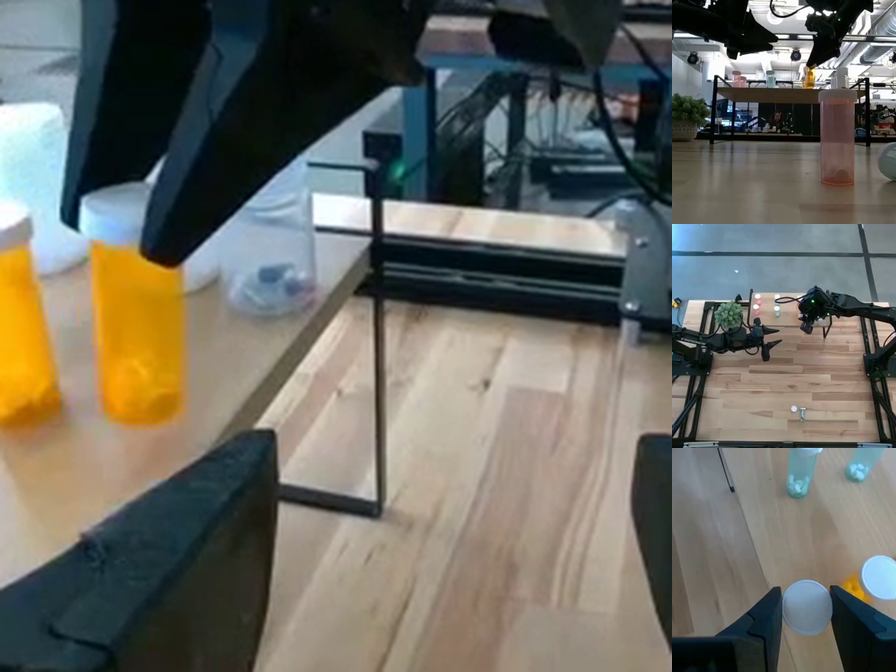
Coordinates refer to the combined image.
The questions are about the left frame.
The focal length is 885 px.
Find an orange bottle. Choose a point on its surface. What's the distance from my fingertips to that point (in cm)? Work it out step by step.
Where the fingertips would meet: pixel (474, 477), depth ≈ 11.0 cm
Orange bottle: pixel (137, 330), depth ≈ 23.6 cm
Ahead = object depth − fingertip depth = 23.6 − 11.0 = 12.6 cm
Right of the fingertips ≈ -7.8 cm
Down from the fingertips ≈ -1.7 cm
Straight-line distance = √(ahead² + right² + down²) = √(12.6² + (-7.8)² + (-1.7)²) = 14.9 cm
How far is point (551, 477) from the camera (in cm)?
46.0
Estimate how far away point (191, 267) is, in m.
0.329
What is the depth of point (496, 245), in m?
0.672
